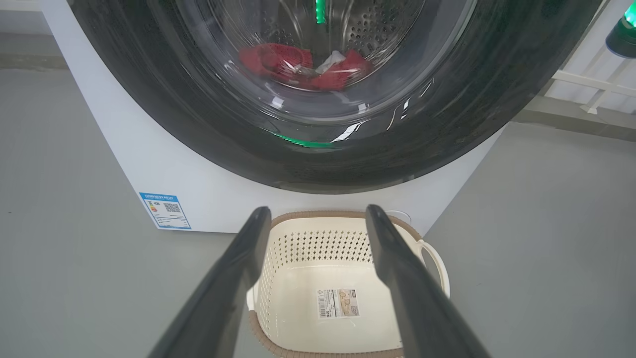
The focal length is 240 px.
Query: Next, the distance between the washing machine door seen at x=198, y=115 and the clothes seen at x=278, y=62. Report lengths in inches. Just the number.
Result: 5.6
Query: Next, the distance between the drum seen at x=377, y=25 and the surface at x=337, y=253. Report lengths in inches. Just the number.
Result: 16.4
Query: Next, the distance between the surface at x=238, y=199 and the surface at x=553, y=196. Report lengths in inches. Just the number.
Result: 38.8
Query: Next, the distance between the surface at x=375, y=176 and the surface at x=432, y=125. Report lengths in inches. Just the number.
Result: 4.0
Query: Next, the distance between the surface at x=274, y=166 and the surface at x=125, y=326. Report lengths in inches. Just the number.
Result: 15.1
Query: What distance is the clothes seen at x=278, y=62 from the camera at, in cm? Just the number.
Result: 35.8
